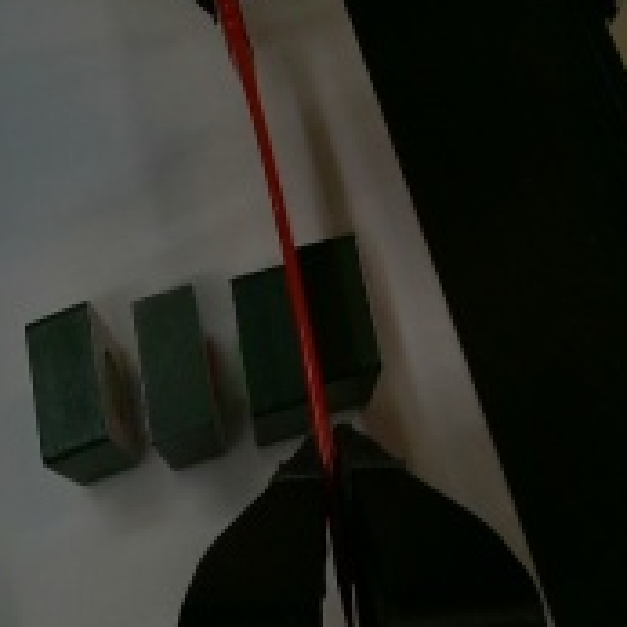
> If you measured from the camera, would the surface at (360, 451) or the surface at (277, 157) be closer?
The surface at (360, 451).
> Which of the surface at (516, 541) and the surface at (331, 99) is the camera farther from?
The surface at (331, 99).
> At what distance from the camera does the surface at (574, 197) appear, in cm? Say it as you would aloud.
Twenty-one centimetres.
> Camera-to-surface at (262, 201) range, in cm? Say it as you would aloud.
Twenty-one centimetres.
